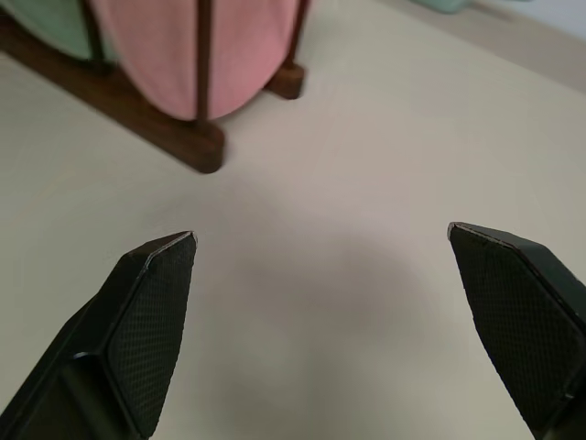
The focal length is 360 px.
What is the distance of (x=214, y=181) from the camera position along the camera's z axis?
0.678ft

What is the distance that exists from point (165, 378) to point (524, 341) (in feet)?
0.241

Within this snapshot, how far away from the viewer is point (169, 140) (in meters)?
0.206

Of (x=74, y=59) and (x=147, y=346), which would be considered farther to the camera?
(x=74, y=59)

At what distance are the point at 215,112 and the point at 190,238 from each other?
0.117 m

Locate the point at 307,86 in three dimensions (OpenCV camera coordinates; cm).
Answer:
(1.5, -10.4, 28.3)

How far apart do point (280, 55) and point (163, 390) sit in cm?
21.3

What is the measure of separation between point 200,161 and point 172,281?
13.2 centimetres

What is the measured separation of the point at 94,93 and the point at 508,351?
23.9cm

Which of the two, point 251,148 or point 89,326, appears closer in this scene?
point 89,326

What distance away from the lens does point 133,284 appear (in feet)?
0.220

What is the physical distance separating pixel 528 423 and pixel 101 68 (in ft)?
0.820

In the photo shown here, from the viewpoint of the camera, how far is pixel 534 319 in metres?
0.067

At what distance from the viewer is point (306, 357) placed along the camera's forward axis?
0.136 meters

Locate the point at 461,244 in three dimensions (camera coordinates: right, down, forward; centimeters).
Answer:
(4.6, 0.7, 9.6)

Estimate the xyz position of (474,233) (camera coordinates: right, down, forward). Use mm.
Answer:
(46, 3, 89)

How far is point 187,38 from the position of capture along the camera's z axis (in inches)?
6.52

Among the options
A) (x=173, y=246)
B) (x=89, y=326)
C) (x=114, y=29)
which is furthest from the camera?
(x=114, y=29)

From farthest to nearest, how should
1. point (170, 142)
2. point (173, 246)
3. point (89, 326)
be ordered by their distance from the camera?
1. point (170, 142)
2. point (173, 246)
3. point (89, 326)

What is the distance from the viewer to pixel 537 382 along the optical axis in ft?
0.218

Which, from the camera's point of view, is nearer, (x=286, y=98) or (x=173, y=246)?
(x=173, y=246)

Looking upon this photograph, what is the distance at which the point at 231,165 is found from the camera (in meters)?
0.217

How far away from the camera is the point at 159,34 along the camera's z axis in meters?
0.157
